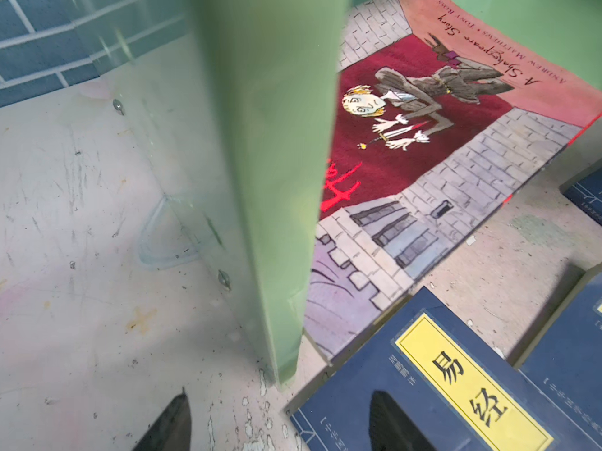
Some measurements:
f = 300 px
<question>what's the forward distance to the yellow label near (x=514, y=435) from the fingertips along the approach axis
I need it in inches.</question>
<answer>1.9</answer>
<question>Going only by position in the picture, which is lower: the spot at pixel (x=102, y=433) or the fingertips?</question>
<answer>the spot at pixel (x=102, y=433)</answer>
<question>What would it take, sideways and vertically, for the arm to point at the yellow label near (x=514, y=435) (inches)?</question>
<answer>right: 5.6, down: 3.7</answer>
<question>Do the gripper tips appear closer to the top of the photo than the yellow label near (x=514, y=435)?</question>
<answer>yes</answer>
